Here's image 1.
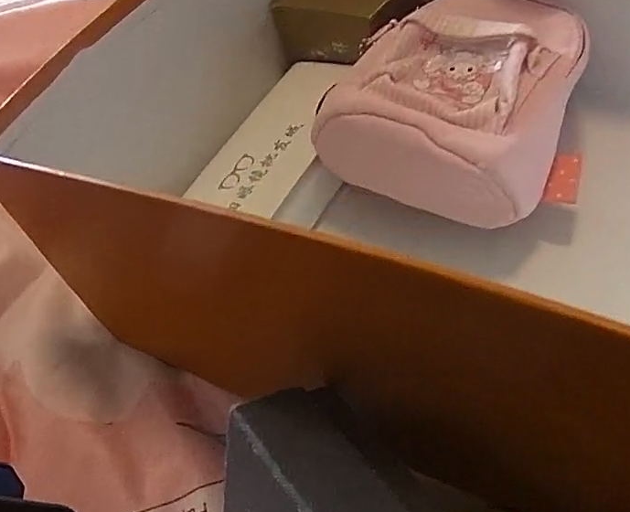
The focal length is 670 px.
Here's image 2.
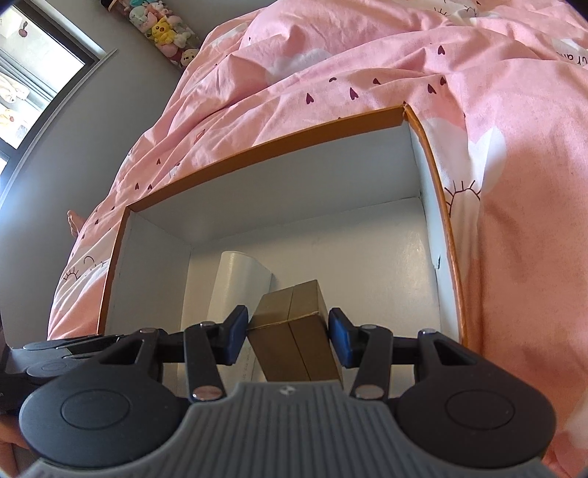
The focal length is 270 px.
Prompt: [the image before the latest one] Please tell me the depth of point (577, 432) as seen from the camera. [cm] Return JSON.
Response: {"answer_cm": 14.1}

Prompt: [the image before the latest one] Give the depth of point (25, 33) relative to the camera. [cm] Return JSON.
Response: {"answer_cm": 35.9}

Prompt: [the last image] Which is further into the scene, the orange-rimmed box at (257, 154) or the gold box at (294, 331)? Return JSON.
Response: {"answer": "orange-rimmed box"}

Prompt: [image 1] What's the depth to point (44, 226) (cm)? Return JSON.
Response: {"answer_cm": 22.2}

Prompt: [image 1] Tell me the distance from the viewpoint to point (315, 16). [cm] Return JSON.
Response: {"answer_cm": 32.2}

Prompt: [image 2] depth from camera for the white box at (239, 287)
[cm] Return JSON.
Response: {"answer_cm": 23.9}

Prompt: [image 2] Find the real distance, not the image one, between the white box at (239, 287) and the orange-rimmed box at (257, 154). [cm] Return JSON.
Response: {"answer_cm": 11.4}

